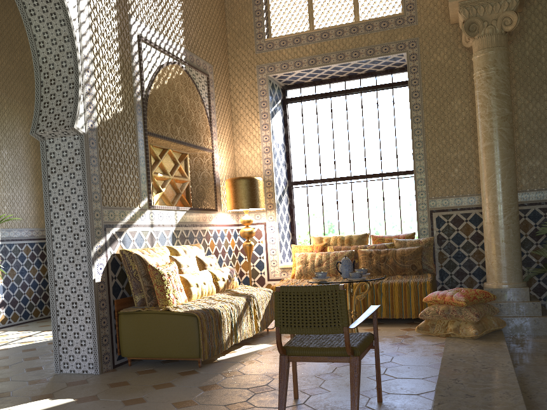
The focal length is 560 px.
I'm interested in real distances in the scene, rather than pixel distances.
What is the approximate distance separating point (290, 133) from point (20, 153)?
626cm

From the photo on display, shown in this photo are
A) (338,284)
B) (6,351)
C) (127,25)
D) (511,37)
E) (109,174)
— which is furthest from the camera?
(511,37)

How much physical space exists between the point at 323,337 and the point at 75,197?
387 centimetres

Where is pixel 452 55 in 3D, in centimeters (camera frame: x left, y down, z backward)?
(-331, -276, -1064)

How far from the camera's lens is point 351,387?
15.4 feet

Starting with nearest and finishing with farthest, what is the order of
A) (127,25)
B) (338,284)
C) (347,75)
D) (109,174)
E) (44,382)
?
(338,284), (44,382), (109,174), (127,25), (347,75)

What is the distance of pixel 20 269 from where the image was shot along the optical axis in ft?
41.7

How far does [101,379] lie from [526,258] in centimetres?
751

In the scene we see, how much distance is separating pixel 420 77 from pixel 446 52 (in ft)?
2.08

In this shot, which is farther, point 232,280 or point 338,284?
point 232,280

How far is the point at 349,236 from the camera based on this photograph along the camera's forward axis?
10.9 m

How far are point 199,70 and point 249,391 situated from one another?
667 cm

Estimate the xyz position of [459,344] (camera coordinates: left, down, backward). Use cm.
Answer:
(-254, 191, -760)

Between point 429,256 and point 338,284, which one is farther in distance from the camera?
point 429,256

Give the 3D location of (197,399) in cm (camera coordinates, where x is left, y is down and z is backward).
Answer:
(79, 202, -571)

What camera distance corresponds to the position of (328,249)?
10829mm

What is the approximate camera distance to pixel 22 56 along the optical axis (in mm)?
13448

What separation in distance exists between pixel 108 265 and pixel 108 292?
0.36 metres

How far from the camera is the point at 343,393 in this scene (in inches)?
220

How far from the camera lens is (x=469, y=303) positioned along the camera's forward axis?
319 inches

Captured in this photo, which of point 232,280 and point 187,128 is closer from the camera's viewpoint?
point 232,280

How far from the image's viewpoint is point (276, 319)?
484 cm

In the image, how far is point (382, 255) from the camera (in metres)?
10.2
